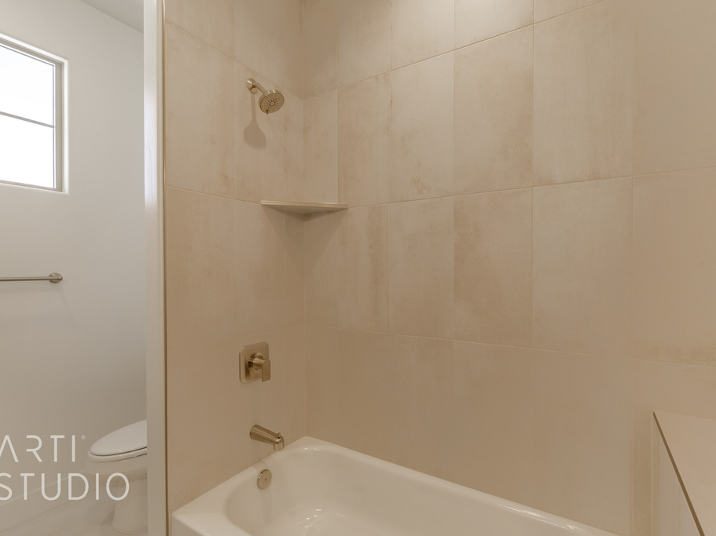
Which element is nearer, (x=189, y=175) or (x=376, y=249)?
(x=189, y=175)

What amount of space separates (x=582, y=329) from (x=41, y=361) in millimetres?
2429

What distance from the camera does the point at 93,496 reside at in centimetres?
208

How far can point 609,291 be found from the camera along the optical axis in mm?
1081

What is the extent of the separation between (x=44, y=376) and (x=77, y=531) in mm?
759

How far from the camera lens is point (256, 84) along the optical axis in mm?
1367

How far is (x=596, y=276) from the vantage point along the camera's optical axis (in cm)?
110

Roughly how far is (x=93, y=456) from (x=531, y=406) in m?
1.86

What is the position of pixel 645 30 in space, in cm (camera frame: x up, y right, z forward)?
(64, 78, 103)

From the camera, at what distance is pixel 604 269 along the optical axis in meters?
1.09

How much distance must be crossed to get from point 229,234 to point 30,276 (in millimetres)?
1285

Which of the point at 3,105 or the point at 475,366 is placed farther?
the point at 3,105

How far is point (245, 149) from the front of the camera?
142 centimetres

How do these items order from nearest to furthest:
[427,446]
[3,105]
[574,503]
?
[574,503], [427,446], [3,105]

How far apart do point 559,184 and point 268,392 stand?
4.19 ft

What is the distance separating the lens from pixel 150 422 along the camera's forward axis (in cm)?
118

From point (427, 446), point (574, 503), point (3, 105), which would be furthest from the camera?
point (3, 105)

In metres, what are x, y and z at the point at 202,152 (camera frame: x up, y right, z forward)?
(0.38, -0.51, 1.27)

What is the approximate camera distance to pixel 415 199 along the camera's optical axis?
140 centimetres

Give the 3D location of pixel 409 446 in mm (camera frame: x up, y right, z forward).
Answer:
(-675, 196, 1435)

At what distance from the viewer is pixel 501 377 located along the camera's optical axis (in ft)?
4.09

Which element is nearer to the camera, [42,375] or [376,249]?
[376,249]

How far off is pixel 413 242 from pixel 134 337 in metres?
1.94
